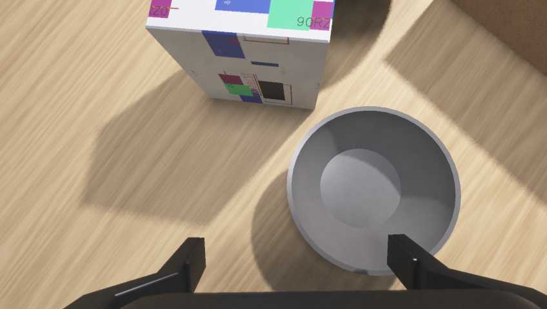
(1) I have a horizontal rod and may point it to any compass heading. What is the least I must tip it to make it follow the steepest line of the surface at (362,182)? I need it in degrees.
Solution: 0
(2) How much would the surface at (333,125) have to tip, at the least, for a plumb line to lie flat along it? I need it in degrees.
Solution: 30
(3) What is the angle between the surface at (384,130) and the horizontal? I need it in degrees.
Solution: 52
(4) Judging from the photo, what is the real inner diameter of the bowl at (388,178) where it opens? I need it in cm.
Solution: 9
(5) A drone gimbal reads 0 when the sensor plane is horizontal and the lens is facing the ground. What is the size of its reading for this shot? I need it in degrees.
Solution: 10
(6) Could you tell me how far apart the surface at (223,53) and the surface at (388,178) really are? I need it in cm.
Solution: 13
